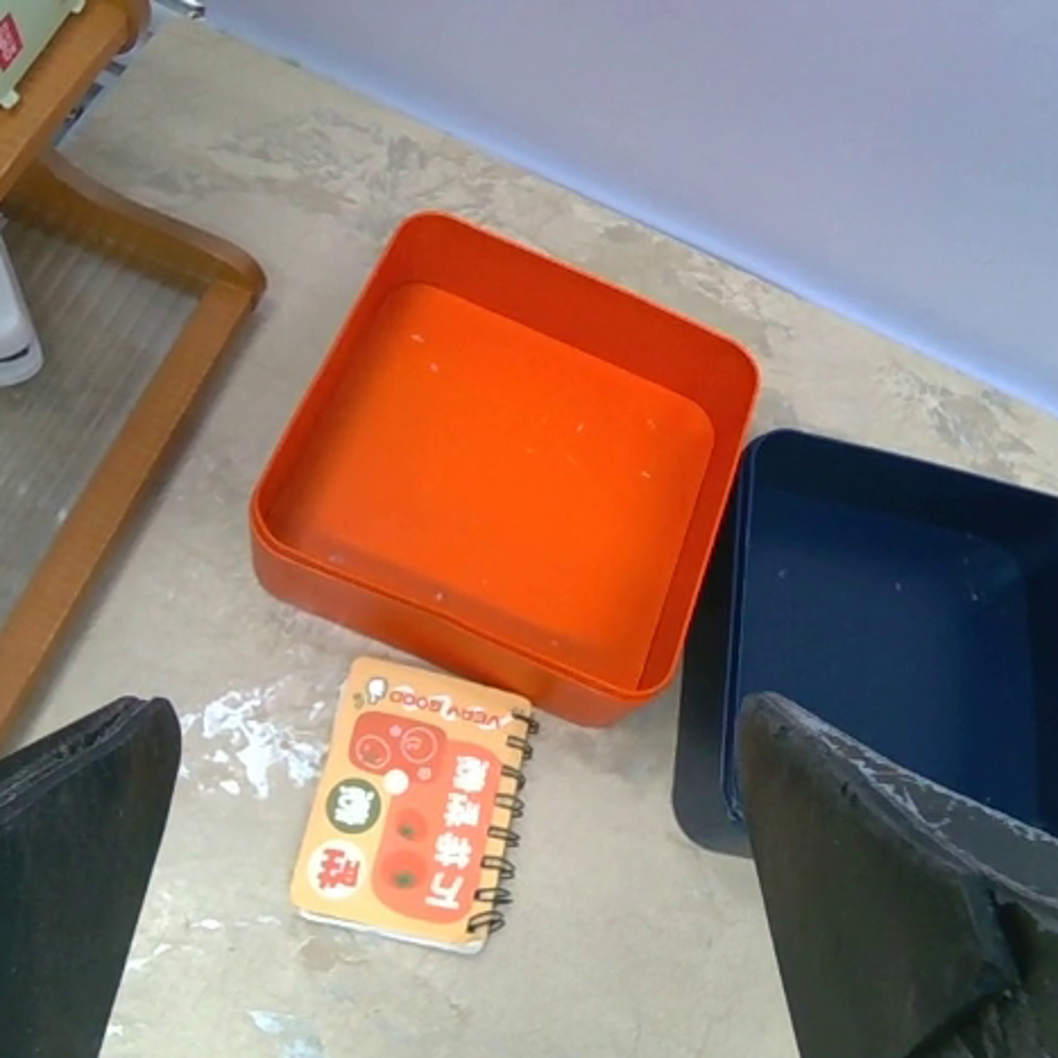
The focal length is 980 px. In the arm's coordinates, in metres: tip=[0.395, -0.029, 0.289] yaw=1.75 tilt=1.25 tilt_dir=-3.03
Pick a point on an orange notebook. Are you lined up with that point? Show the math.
Orange notebook: at (406, 871)
Going straight down, the gripper lands at: (346, 879)
Error right in the picture ≈ 0.023 m
Error up in the picture ≈ 0.003 m
Picture right, in the arm's axes = (cos(yaw), sin(yaw)) = (cos(1.75), sin(1.75)) = (-0.178, 0.984)
Picture up, in the arm's axes = (-sin(yaw), cos(yaw)) = (-0.984, -0.178)
Move = error right * picture right + error up * picture up = 0.023 * (-0.178, 0.984) + 0.003 * (-0.984, -0.178) = (-0.007, 0.022) m
New position = tip + move = (0.395, -0.029) + (-0.007, 0.022) = (0.388, -0.007) m
Length of the move = sqrt((-0.007)^2 + 0.022^2) = 0.023 m
Lined up (within 0.02 m)? 0.023 >= 0.02, so no
